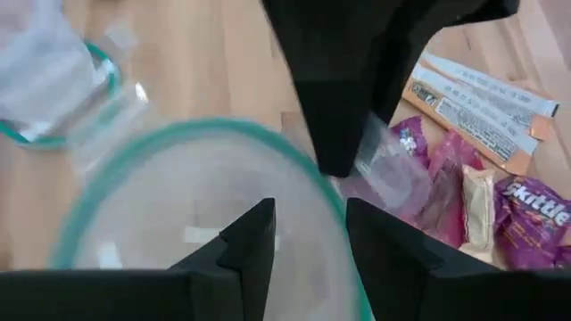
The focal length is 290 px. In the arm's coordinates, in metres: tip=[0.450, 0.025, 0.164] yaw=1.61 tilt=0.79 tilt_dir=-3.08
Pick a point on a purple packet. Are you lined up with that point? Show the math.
Purple packet: pixel (542, 218)
Spot straight below the gripper: (305, 260)
Offset right in the image ≈ 0.211 m
Offset up in the image ≈ 0.034 m
Image right, in the arm's axes = (cos(yaw), sin(yaw)) = (cos(1.61), sin(1.61)) = (-0.039, 0.999)
Image up, in the arm's axes = (-sin(yaw), cos(yaw)) = (-0.999, -0.039)
Move = offset right × image right + offset up × image up = 0.211 × (-0.039, 0.999) + 0.034 × (-0.999, -0.039) = (-0.042, 0.209) m
New position = tip + move = (0.450, 0.025) + (-0.042, 0.209) = (0.408, 0.234) m
Distance to move = √((-0.042)² + 0.209²) = 0.213 m
Lined up (within 0.02 m)? 0.213 ≥ 0.02, so no
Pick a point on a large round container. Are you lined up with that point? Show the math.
Large round container: pixel (194, 172)
Spot straight below the gripper: (305, 260)
Offset right in the image ≈ -0.096 m
Offset up in the image ≈ 0.073 m
Image right, in the arm's axes = (cos(yaw), sin(yaw)) = (cos(1.61), sin(1.61)) = (-0.039, 0.999)
Image up, in the arm's axes = (-sin(yaw), cos(yaw)) = (-0.999, -0.039)
Move = offset right × image right + offset up × image up = -0.096 × (-0.039, 0.999) + 0.073 × (-0.999, -0.039) = (-0.069, -0.099) m
New position = tip + move = (0.450, 0.025) + (-0.069, -0.099) = (0.381, -0.074) m
Distance to move = √((-0.069)² + (-0.099)²) = 0.121 m
Lined up (within 0.02 m)? 0.121 ≥ 0.02, so no
